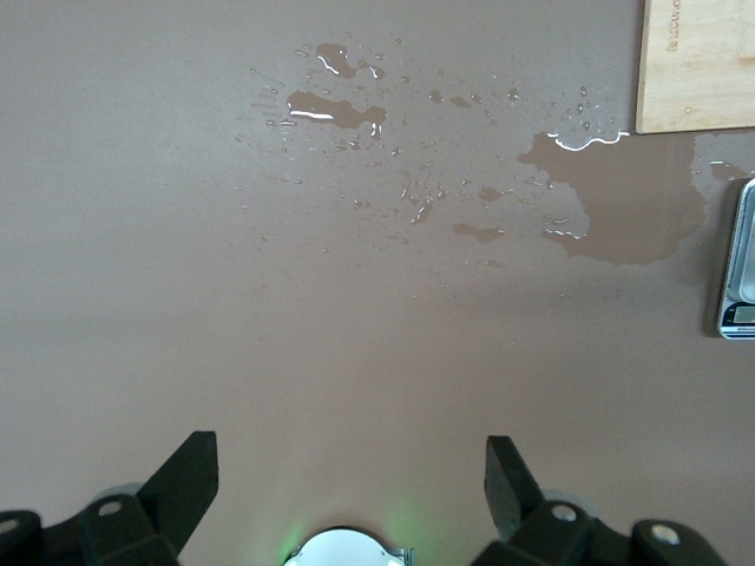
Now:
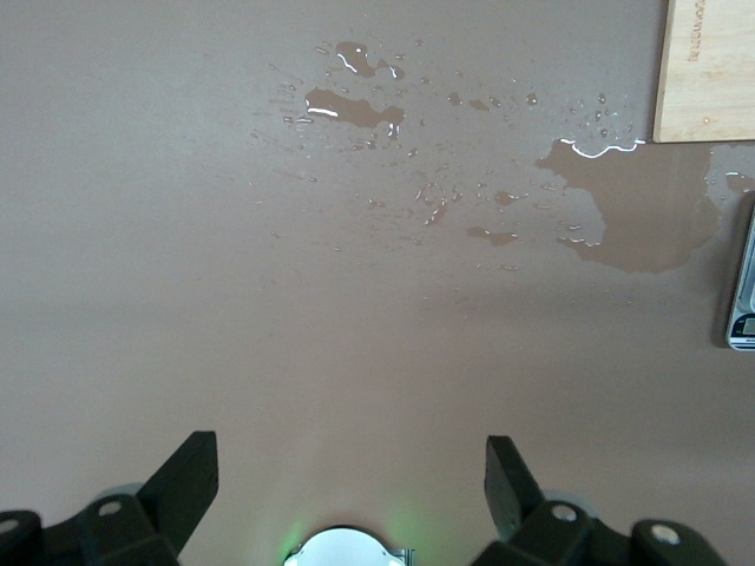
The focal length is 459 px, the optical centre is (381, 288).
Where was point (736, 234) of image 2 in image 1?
[723, 222]
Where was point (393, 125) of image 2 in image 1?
[375, 125]
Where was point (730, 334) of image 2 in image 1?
[721, 323]
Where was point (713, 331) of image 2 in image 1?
[704, 321]
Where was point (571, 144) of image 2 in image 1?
[554, 138]
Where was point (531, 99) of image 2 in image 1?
[512, 94]
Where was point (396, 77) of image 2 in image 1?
[377, 77]
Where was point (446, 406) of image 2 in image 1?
[439, 404]
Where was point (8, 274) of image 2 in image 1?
[0, 285]
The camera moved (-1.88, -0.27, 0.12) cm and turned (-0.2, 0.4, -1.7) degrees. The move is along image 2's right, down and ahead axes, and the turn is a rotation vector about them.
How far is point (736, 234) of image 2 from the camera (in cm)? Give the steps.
Same point in image 1: (723, 222)
Lens distortion: small
With the camera's turn undone = (723, 222) rotated by (0.2, -0.4, 1.7) degrees = (720, 231)
Parallax in x = 720 - 736 = -16 px
Pixels from centre = 720 - 381 = 339 px
Depth = (focal length * move right - pixels from centre * move ahead) / parallax = (459 * (-1.88) - 339 * 0.12) / (-16) = (-862.92 - 40.68) / (-16) = -903.6 / (-16) = 56.5 cm
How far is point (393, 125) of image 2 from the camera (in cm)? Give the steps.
Same point in image 1: (375, 125)
Lens distortion: small
With the camera's turn undone = (375, 125) rotated by (0.2, -0.4, 1.7) degrees = (377, 123)
Parallax in x = 377 - 393 = -16 px
Pixels from centre = 377 - 381 = -4 px
Depth = (focal length * move right - pixels from centre * move ahead) / parallax = (459 * (-1.88) - (-4) * 0.12) / (-16) = (-862.92 - (-0.48)) / (-16) = -862.44 / (-16) = 53.9 cm
